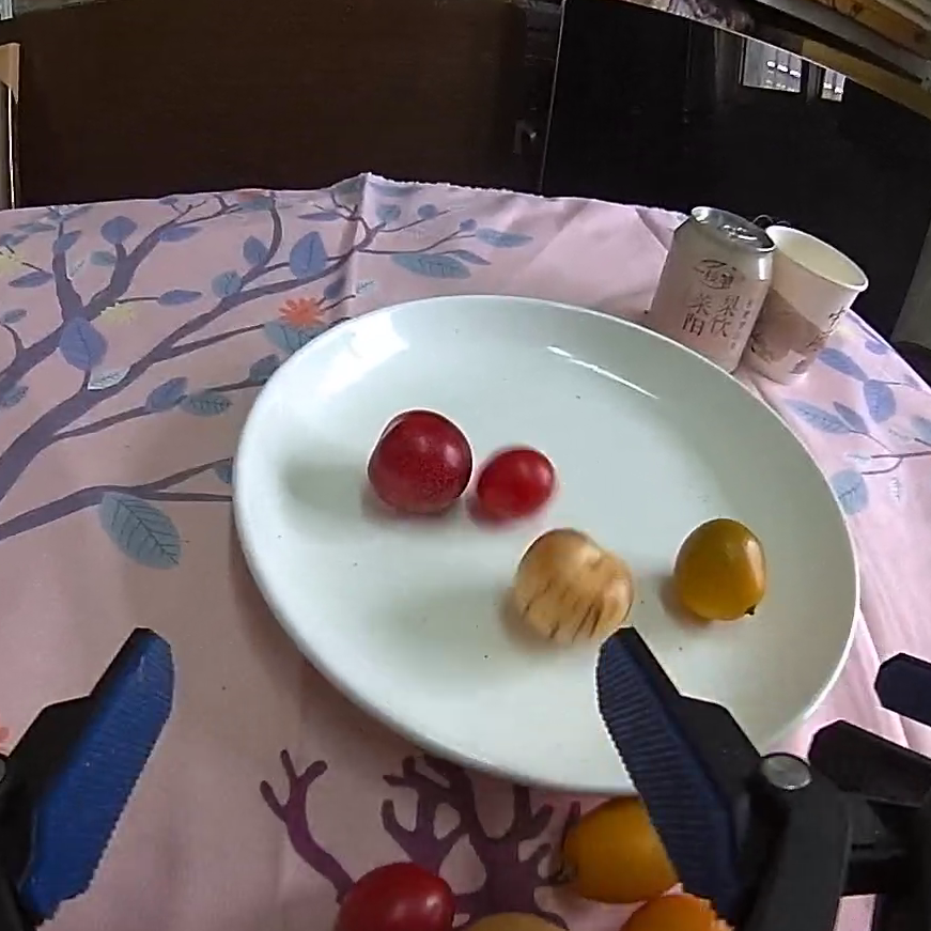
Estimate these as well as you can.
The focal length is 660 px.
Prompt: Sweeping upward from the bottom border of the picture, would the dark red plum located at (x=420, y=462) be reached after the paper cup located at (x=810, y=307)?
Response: No

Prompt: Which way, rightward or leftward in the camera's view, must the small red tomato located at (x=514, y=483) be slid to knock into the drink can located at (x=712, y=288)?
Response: Rightward

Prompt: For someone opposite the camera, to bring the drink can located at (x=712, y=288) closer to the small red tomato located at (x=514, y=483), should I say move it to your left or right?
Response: Right

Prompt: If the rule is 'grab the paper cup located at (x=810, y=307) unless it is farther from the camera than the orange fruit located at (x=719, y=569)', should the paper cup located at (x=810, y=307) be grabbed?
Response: No

